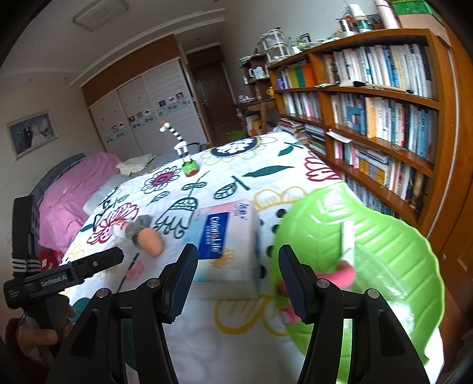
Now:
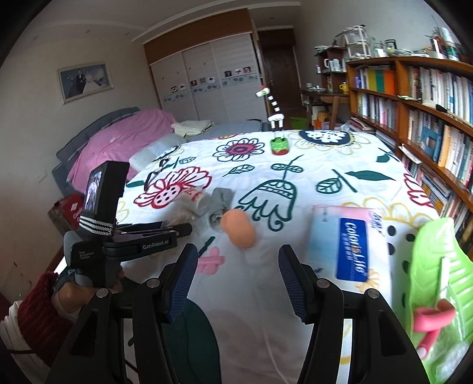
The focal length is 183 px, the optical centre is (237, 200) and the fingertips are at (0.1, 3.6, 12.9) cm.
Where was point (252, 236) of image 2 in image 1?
[160, 246]
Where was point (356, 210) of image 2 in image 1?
[224, 206]
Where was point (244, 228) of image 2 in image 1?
[152, 242]
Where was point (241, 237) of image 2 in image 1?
[151, 249]
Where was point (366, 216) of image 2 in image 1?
[231, 208]
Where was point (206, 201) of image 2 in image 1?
[130, 228]
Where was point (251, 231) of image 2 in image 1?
[160, 243]
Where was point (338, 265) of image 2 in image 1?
[198, 249]
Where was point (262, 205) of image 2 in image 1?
[171, 221]
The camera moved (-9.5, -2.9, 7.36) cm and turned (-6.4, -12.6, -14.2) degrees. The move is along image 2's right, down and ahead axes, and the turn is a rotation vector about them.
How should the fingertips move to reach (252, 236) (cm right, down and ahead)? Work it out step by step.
Match in image 1: (160, 246)
Lens distortion: too large to triangulate
Depth by eye ≈ 22.3 cm
Right of the camera = (x - centre x) · depth / focal length = (252 - 237) · 22.3 / 183 = 1.8 cm
Down from the camera = (y - centre y) · depth / focal length = (236 - 200) · 22.3 / 183 = 4.4 cm
Offset = (right, down, depth) - fingertips = (1.8, 4.4, 22.3) - (0.1, 3.6, 12.9) = (1.7, 0.8, 9.4) cm
Is that point where the fingertips would close? no
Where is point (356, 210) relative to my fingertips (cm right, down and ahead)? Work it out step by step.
Match in image 1: (224, 206)
Lens distortion: too large to triangulate
Depth by eye ≈ 17.1 cm
Right of the camera ≈ 13.3 cm
Down from the camera ≈ 1.2 cm
Offset = (right, down, depth) - fingertips = (13.3, 1.2, 17.1) - (0.1, 3.6, 12.9) = (13.2, -2.4, 4.2) cm
Is that point where the fingertips would close? no
